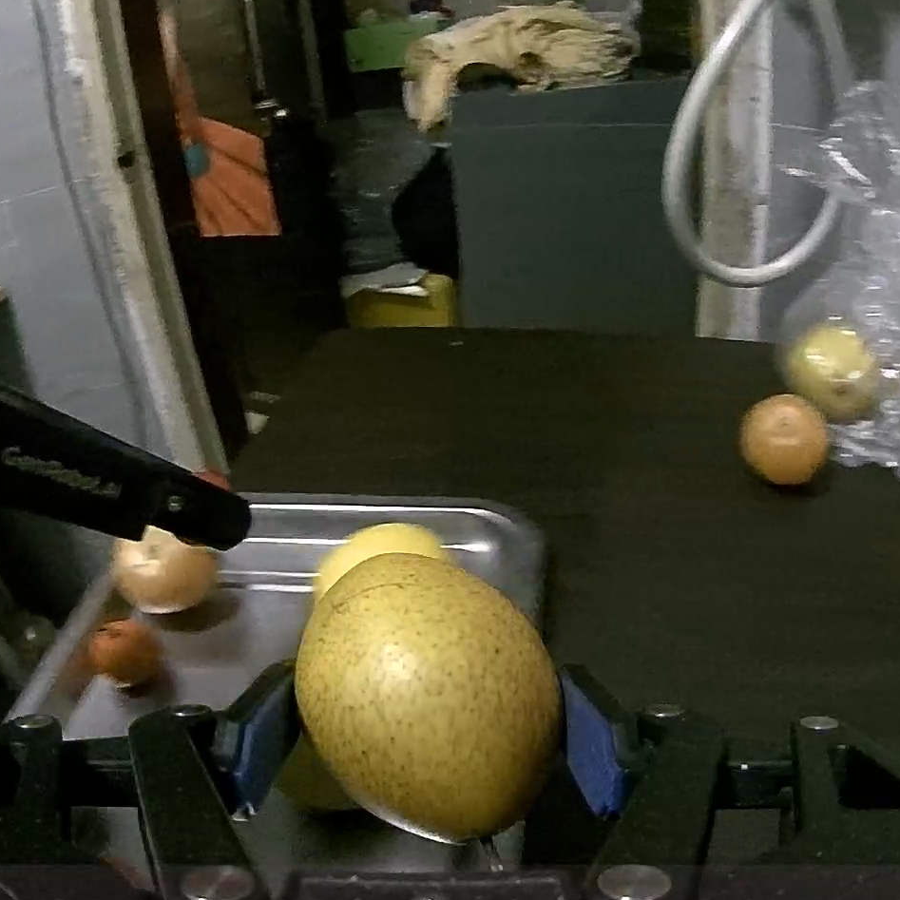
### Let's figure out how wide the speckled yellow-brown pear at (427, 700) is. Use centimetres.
My estimate is 5.2 cm.

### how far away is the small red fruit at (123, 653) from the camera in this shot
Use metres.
Looks like 0.271 m.

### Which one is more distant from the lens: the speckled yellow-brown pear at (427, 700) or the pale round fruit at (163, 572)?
the pale round fruit

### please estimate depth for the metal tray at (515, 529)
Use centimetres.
Approximately 31.7 cm.

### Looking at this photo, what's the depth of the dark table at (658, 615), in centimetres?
Maybe 28.8 cm.

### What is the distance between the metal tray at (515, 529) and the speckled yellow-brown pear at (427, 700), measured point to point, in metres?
The distance is about 0.205 m.

